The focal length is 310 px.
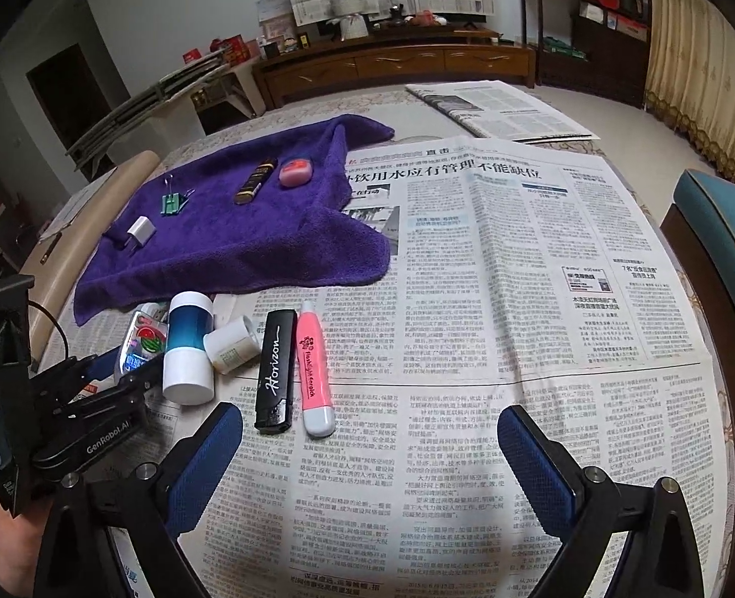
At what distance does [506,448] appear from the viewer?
96 mm

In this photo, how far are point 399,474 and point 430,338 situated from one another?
8.1 centimetres

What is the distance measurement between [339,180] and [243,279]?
0.377 feet

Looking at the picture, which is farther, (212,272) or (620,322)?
(212,272)

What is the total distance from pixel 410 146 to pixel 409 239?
0.149 metres

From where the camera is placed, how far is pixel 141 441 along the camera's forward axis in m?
0.170

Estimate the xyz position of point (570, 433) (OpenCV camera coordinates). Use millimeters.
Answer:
(109, 70, 128)

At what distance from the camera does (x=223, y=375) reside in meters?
0.192

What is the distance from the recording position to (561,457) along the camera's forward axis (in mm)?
68

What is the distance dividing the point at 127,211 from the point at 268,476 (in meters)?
0.416

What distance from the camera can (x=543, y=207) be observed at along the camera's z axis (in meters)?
0.231

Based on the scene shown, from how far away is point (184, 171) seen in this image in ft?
1.182

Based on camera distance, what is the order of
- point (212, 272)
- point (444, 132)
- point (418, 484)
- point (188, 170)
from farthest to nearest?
point (188, 170)
point (444, 132)
point (212, 272)
point (418, 484)

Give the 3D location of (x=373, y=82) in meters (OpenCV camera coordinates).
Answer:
(0.035, -1.416, 1.668)

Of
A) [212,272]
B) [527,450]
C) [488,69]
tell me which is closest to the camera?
[527,450]

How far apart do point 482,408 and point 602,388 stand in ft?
0.253

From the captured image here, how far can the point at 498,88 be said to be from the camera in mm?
426

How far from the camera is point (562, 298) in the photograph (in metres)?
0.178

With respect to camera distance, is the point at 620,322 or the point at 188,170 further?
the point at 188,170

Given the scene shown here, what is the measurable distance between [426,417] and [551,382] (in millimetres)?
74

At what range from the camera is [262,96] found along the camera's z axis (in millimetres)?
1736

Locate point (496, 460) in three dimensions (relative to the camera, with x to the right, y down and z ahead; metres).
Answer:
(0.066, 0.081, 0.133)

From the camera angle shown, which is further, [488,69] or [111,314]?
[488,69]
